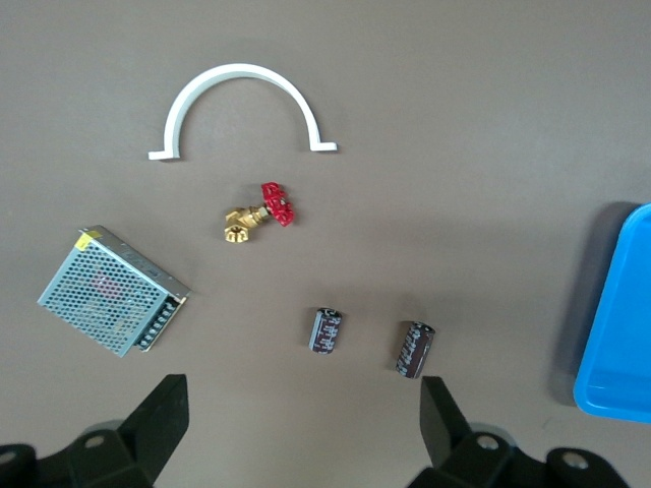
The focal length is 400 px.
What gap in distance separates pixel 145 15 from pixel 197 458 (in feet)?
1.73

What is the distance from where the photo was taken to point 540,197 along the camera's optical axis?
45.6 centimetres

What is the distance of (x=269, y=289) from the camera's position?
46.9 centimetres

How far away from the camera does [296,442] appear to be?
50.9cm

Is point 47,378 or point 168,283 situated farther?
point 47,378

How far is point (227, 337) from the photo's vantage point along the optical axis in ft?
1.57

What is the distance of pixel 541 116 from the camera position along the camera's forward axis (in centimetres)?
43.9

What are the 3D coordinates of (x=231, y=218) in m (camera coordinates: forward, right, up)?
(0.431, -0.106, 0.033)

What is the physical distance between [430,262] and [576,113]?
0.23 m

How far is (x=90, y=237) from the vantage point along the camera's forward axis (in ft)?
1.37

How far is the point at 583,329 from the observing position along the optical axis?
1.600 feet

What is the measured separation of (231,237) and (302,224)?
82 millimetres

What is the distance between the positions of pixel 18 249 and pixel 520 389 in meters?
0.63

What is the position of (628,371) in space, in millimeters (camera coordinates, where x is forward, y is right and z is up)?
(498, 382, -157)

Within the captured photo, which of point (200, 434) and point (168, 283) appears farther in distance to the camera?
point (200, 434)

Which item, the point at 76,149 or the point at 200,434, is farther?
the point at 200,434

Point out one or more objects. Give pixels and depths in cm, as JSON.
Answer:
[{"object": "tray", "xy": [620, 325], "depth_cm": 48.6}]

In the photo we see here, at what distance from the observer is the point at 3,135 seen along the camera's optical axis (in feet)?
1.41
